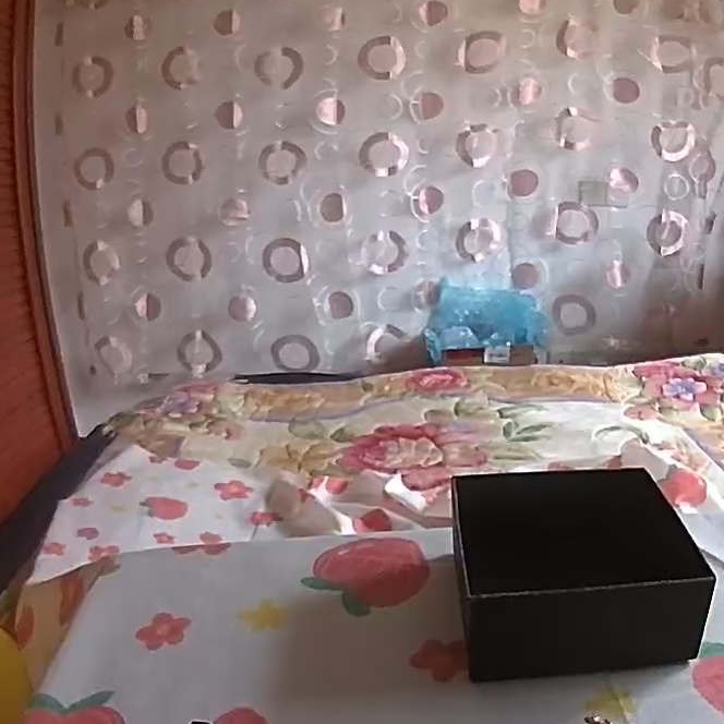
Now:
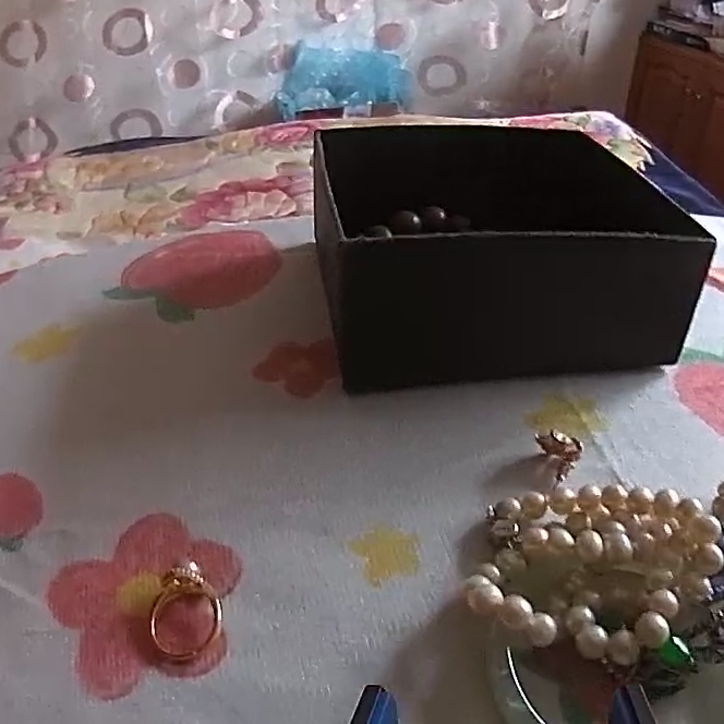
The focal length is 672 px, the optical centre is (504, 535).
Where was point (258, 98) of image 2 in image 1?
[407, 332]
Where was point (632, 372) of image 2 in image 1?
[664, 666]
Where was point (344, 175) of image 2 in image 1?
[471, 525]
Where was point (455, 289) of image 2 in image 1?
[538, 624]
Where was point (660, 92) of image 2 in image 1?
out of view
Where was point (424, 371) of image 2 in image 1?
[520, 671]
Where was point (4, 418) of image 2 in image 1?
[239, 668]
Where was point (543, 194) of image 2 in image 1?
[618, 521]
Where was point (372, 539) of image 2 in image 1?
out of view
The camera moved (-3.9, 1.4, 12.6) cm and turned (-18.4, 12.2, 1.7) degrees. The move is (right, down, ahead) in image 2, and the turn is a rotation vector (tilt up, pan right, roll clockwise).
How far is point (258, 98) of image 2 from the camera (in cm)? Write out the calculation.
Same point in image 1: (407, 332)
Lens distortion: too large to triangulate
Depth ≈ 158.0 cm
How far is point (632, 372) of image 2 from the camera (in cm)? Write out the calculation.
Same point in image 1: (664, 666)
Lens distortion: small
With the camera's turn undone = (664, 666) rotated by (18.4, -12.2, -1.7) degrees = (517, 444)
Parallax in x = 517 - 632 = -115 px
Pixels from centre = 517 - 504 = 13 px
Depth = (focal length × move right - pixels from centre × move ahead) / parallax = (672 × (-3.9) - 13 × 12.6) / (-115) = (-2620.8 - 163.8) / (-115) = -2784.6 / (-115) = 24.2 cm
